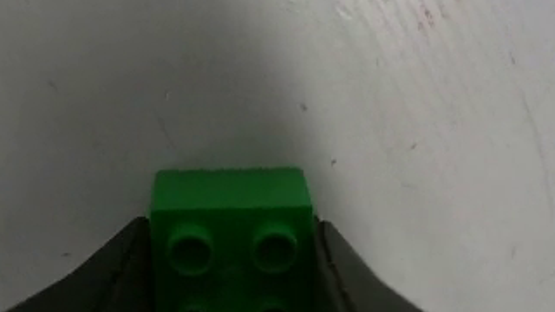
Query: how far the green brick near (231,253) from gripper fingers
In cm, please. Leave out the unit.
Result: 1.7
